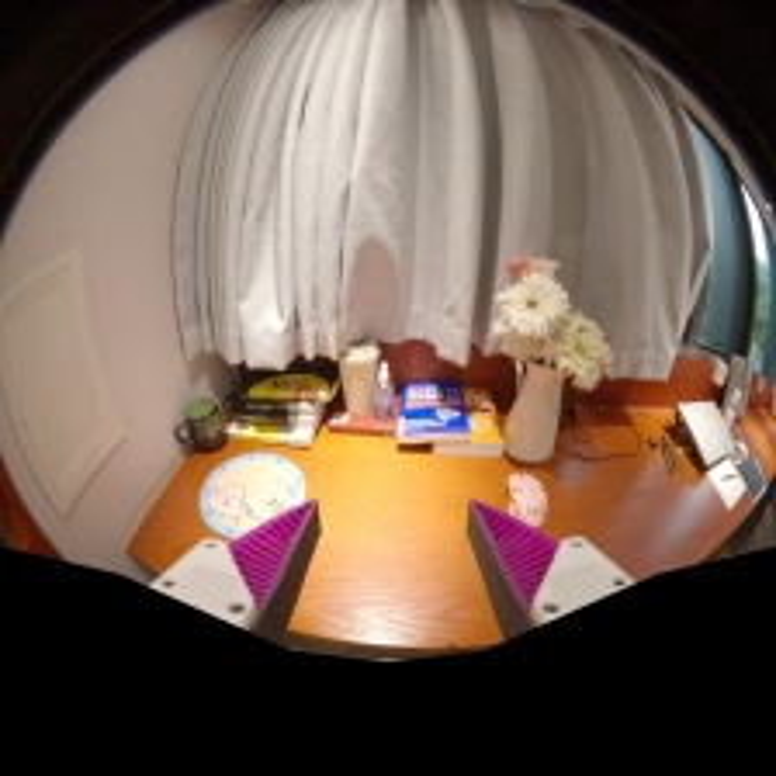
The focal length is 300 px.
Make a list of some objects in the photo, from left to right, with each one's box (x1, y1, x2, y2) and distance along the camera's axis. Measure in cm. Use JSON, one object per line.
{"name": "green mug", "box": [173, 398, 229, 450], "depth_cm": 55.5}
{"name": "round cartoon placemat", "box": [201, 454, 305, 537], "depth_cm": 50.0}
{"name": "stack of books", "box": [225, 364, 340, 447], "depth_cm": 64.8}
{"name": "beige tumbler", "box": [340, 340, 381, 416], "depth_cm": 61.8}
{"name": "clear plastic bottle", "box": [374, 360, 395, 419], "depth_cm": 62.6}
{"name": "blue book", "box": [398, 378, 471, 443], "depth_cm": 64.9}
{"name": "white flower", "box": [492, 322, 540, 360], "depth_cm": 46.6}
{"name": "white flower", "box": [495, 274, 568, 340], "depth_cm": 41.8}
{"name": "white flower vase", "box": [502, 360, 565, 464], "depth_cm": 54.5}
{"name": "pink computer mouse", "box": [506, 475, 547, 527], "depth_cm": 43.9}
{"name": "white flower", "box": [544, 312, 613, 391], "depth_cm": 41.9}
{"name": "black cable", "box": [561, 405, 644, 461], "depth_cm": 63.9}

